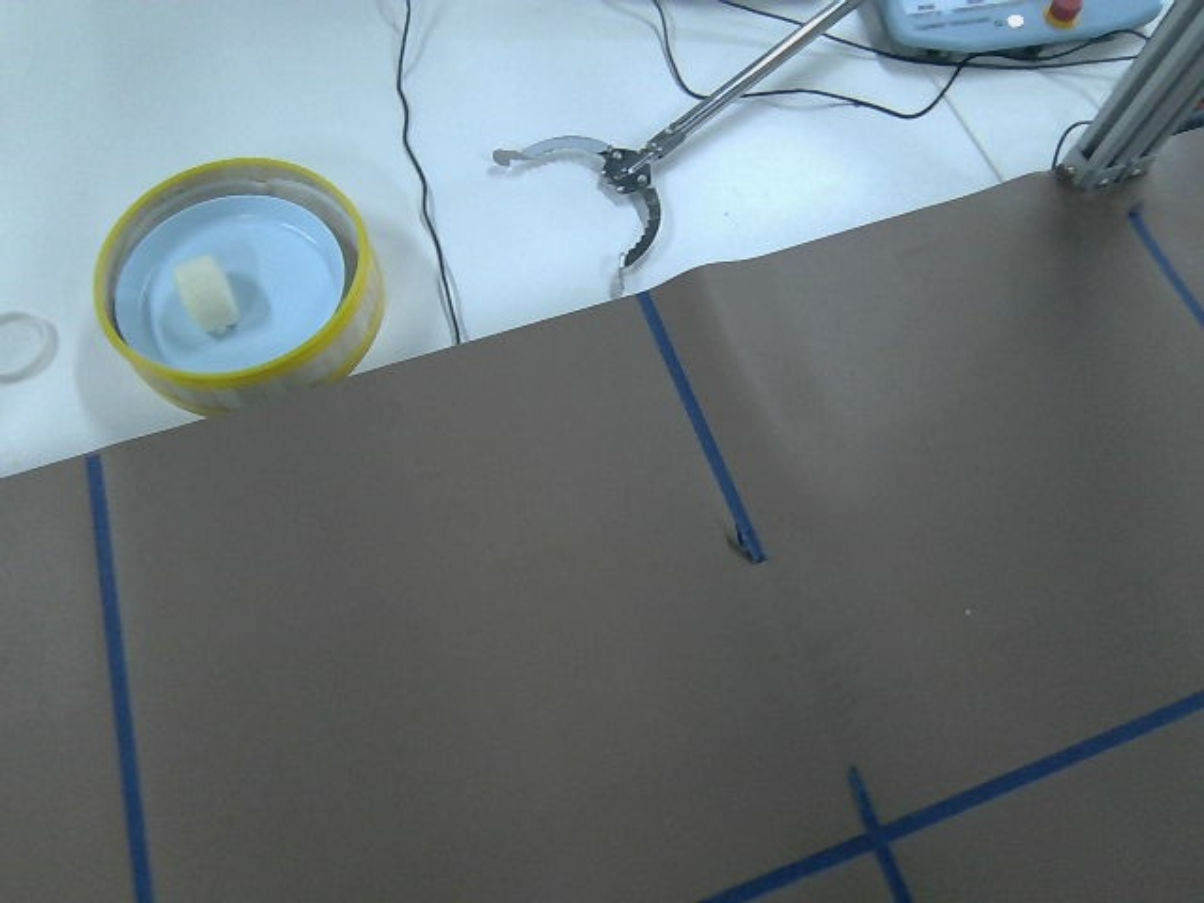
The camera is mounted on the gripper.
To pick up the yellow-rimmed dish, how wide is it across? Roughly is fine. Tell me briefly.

The yellow-rimmed dish measures 18 cm across.

